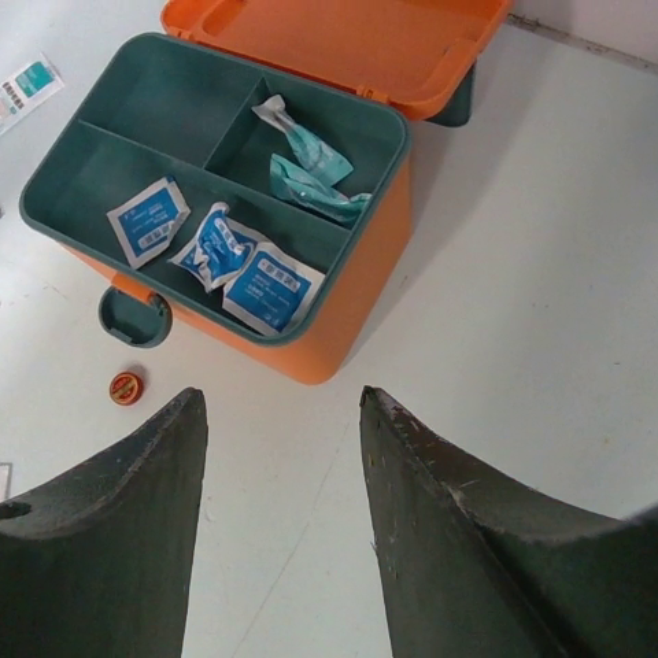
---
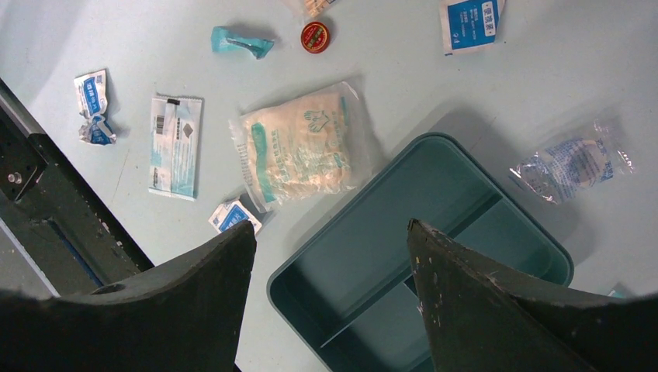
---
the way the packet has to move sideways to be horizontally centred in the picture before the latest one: right.
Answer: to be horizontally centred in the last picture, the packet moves right.
